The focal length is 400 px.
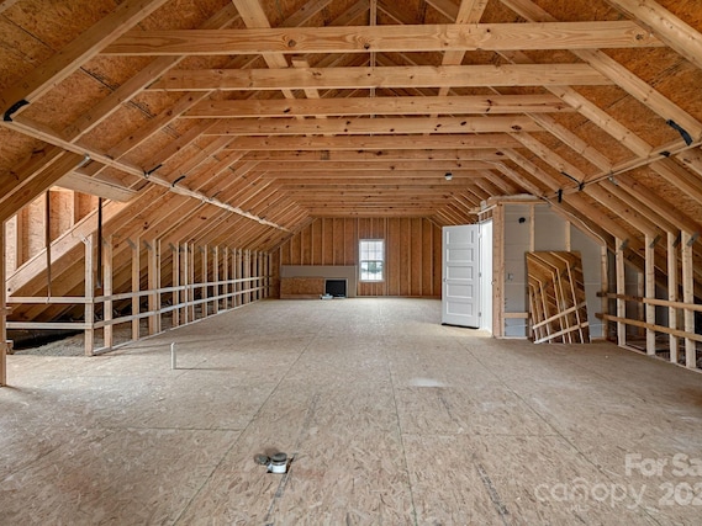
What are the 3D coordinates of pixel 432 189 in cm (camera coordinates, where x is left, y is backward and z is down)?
(-184, -909, -167)

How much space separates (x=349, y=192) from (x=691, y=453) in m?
8.42

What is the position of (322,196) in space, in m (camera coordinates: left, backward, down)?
(0.71, -10.19, -1.68)

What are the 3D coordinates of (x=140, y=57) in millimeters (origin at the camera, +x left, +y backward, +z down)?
(1808, -3496, -1768)

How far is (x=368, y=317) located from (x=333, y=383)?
5335mm

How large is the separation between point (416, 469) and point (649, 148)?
3677mm

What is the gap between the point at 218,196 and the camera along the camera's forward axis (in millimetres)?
7198

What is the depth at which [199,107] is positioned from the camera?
14.7ft

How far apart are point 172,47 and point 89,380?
11.4 ft

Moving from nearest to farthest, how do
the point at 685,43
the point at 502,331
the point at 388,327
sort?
the point at 685,43, the point at 502,331, the point at 388,327

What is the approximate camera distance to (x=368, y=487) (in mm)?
2227

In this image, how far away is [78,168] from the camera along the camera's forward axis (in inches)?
169

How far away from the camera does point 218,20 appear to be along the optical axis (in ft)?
11.1

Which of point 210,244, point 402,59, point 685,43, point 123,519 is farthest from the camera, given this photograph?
point 210,244

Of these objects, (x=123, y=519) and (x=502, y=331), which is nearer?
(x=123, y=519)

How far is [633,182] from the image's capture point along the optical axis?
4639 millimetres

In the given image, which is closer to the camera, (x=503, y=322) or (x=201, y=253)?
(x=503, y=322)

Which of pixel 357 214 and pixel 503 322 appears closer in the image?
pixel 503 322

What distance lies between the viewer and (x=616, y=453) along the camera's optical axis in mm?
2602

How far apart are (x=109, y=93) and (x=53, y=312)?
5.17m

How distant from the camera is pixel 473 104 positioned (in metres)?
4.28

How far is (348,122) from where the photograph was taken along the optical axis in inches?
198

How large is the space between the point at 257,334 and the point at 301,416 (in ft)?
13.2
